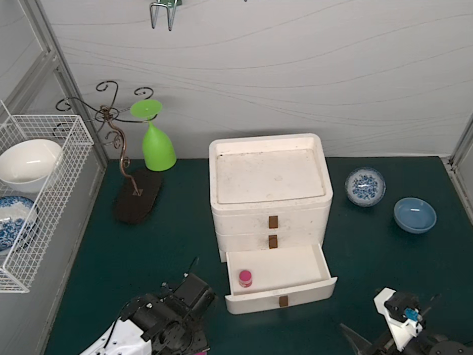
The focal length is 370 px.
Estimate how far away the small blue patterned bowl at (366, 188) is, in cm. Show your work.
Endpoints: (351, 173), (380, 202)
True size: about 12.2 cm
Size in pixels = sqrt((380 - 351)^2 + (202 - 173)^2) = 41 px
Distance = focal length * true size / size in pixels = 370 * 12.2 / 41 = 110.1 cm
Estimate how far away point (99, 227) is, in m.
1.068
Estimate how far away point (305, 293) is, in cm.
87.4
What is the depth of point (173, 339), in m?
0.571
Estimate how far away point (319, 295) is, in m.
0.876
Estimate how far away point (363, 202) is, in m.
1.126
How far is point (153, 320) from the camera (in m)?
0.551
